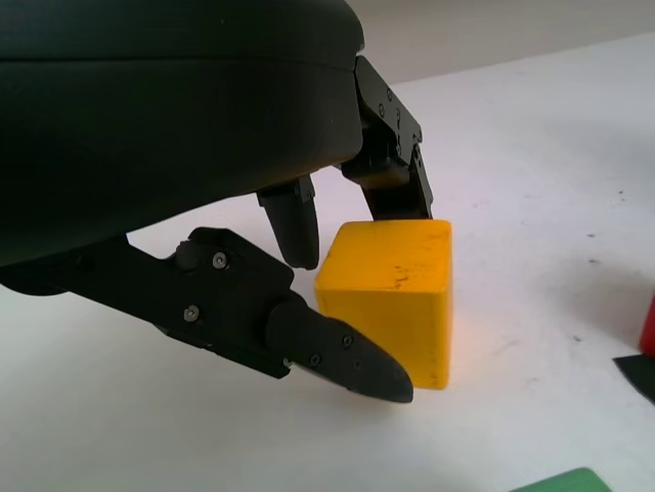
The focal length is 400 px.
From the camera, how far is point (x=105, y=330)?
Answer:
approx. 21.6 cm
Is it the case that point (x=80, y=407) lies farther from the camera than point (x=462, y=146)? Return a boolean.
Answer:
false
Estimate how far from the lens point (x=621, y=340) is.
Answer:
approx. 15.3 cm
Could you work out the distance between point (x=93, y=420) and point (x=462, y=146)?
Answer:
approx. 29.5 cm
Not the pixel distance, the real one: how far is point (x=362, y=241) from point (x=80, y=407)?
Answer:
approx. 14.5 cm
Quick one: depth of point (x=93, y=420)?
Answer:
approx. 16.9 cm
